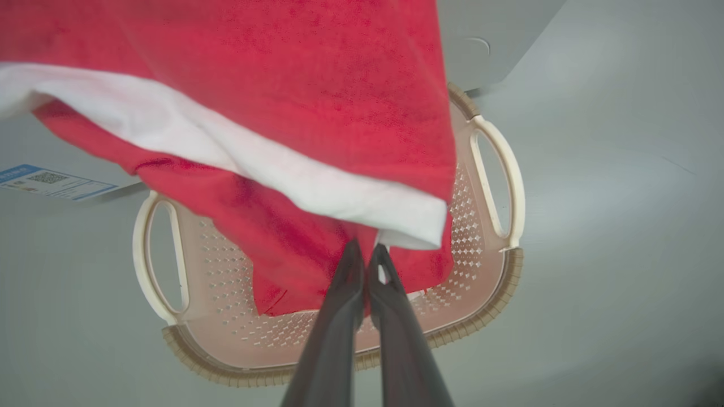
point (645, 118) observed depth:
38 cm
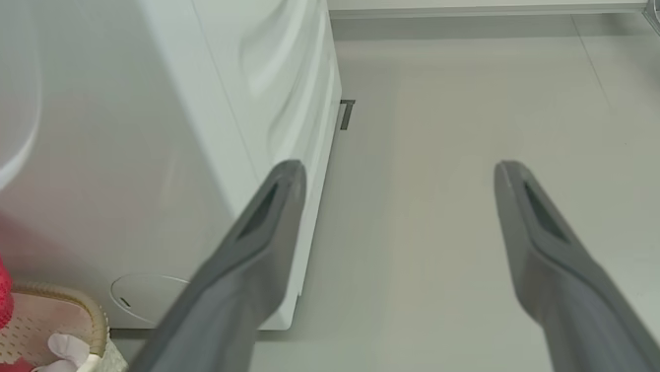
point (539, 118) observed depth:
75 cm
